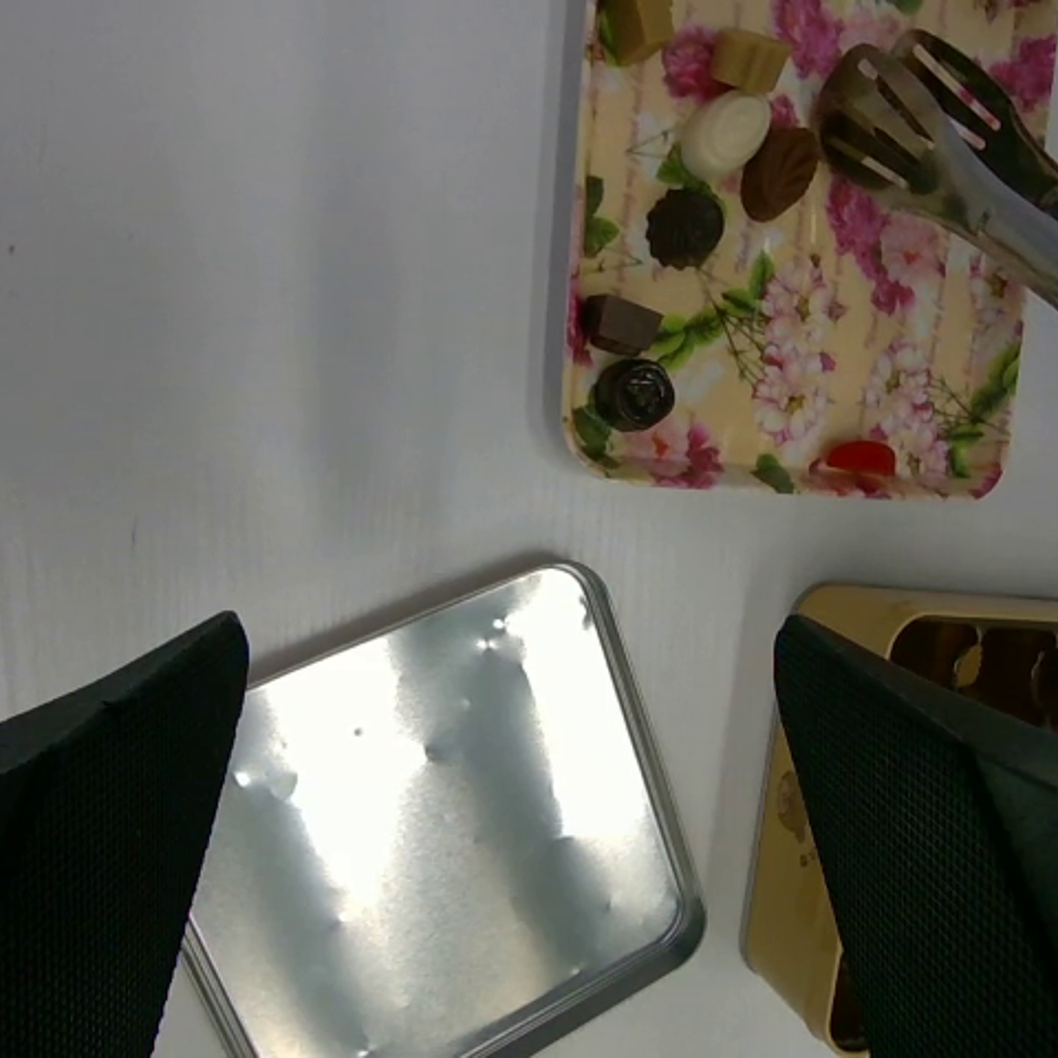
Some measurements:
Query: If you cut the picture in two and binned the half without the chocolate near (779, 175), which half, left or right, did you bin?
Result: left
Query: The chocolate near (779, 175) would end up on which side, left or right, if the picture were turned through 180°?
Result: left
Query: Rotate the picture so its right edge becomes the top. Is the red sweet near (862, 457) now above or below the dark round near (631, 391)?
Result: above
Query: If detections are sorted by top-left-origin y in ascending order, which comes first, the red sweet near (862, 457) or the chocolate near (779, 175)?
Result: the chocolate
